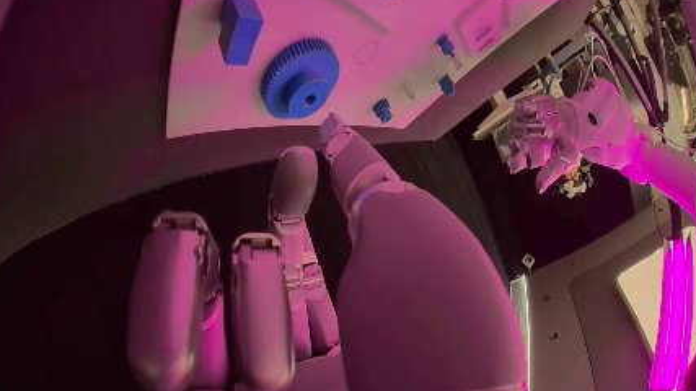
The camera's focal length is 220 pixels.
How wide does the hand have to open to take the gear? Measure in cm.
5.8
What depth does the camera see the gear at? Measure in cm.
13.4
